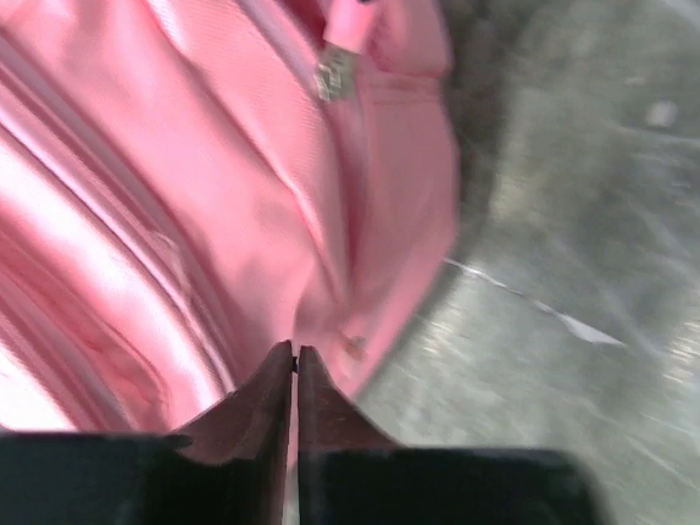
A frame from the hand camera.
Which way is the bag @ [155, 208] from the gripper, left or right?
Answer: left
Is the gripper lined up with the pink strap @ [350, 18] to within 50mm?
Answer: No.
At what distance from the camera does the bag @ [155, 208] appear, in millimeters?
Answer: 126
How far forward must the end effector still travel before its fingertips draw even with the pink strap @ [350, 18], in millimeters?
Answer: 45
